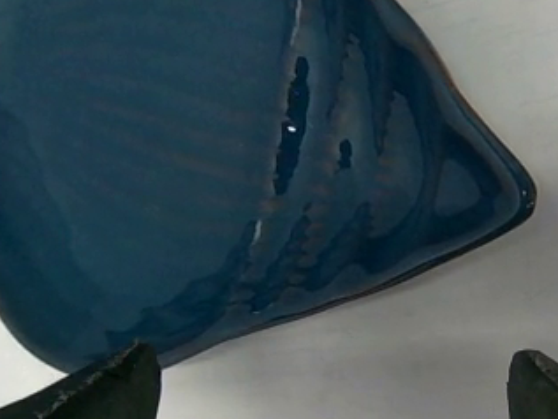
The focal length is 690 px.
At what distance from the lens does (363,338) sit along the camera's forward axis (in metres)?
0.182

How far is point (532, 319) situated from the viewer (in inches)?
6.16

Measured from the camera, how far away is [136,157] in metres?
0.194

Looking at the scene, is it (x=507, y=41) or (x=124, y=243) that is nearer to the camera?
(x=507, y=41)

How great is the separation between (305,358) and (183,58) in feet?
0.282

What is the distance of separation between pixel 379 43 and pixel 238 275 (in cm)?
6.4

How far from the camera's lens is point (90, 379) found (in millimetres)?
121

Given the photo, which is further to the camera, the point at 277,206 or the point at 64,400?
the point at 277,206

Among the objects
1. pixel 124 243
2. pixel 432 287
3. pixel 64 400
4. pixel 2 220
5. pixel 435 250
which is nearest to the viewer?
pixel 64 400

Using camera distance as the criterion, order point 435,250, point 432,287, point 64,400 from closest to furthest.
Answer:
point 64,400
point 435,250
point 432,287

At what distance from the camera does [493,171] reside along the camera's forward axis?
0.467 feet

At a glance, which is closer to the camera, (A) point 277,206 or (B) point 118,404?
(B) point 118,404

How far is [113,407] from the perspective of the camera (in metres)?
0.124

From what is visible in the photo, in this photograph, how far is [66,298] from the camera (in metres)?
0.203

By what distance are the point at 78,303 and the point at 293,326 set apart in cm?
6.1

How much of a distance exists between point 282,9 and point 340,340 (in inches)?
3.36

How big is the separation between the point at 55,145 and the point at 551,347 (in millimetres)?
148

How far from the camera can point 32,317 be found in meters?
0.207

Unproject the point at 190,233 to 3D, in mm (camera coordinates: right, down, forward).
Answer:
(-22, 6, 181)

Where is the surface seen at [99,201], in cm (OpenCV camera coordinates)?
(-4.9, -0.2, 20.0)

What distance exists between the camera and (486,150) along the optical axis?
144 mm

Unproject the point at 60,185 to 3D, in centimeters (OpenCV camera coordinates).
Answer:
(-6.2, -0.6, 20.8)

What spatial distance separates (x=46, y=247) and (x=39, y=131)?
0.112 ft
